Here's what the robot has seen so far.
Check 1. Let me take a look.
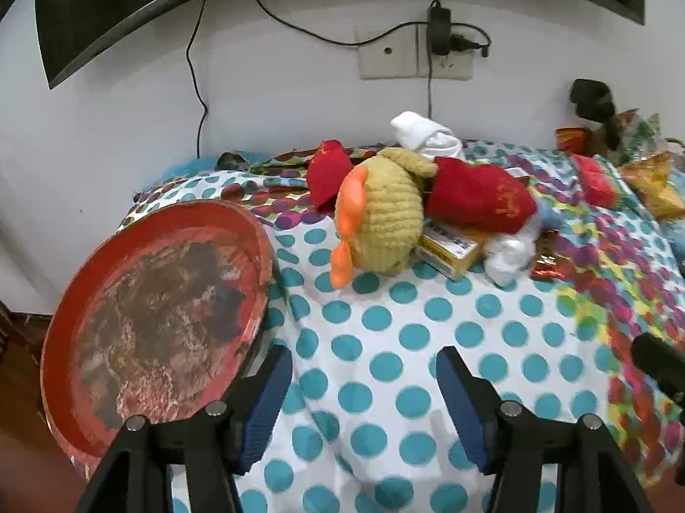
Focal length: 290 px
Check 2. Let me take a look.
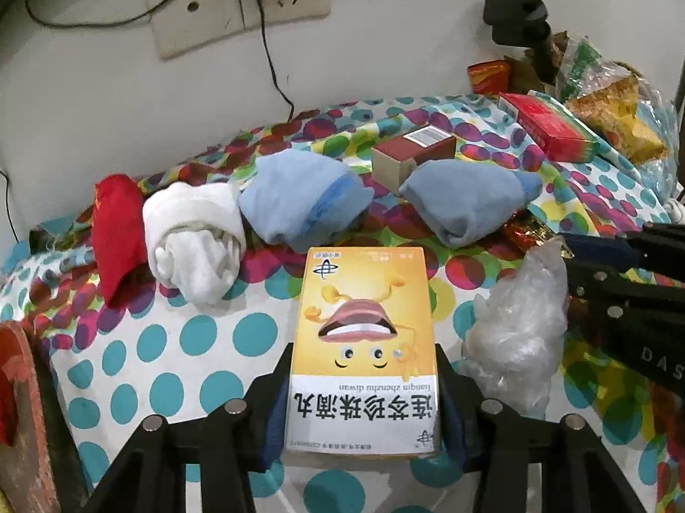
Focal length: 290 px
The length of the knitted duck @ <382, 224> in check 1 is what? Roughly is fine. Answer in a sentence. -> The overall length of the knitted duck @ <382, 224> in check 1 works out to 4 inches.
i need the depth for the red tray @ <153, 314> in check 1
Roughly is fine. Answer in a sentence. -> The red tray @ <153, 314> in check 1 has a depth from the camera of 10 inches.
